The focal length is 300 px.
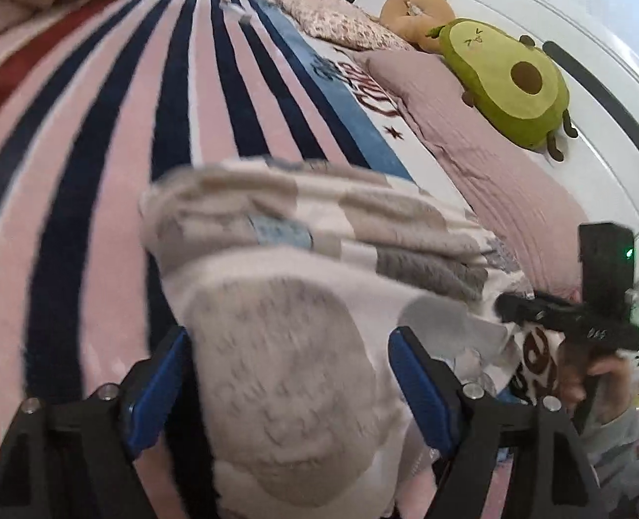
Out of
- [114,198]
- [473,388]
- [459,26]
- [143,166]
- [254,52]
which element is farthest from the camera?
[459,26]

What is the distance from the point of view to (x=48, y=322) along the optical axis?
0.326 feet

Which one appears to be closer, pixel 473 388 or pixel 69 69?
pixel 473 388

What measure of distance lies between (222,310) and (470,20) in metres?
0.858

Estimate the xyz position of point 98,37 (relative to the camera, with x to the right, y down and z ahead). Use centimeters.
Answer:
(-31.6, -32.9, 26.1)

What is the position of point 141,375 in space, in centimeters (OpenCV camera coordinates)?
(-5.3, 3.6, 7.5)

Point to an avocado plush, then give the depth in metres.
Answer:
(511,80), 0.487 metres

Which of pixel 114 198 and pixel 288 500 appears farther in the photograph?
pixel 114 198

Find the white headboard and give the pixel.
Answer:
[540, 16]

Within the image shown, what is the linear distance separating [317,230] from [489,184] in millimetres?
346

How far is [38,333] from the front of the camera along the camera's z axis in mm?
93

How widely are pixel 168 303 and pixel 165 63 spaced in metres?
0.327

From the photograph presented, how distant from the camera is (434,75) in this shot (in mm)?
538

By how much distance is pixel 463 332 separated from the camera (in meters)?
0.178

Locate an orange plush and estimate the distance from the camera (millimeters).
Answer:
(417, 11), 729 millimeters

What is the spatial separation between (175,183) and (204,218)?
0.106 ft

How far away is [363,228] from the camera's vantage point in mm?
176

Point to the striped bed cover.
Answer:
(72, 139)

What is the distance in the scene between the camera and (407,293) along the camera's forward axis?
0.159 meters

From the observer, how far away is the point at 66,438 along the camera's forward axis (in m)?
0.046

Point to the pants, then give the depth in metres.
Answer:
[294, 262], 0.135 metres

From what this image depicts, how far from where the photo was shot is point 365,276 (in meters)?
0.150
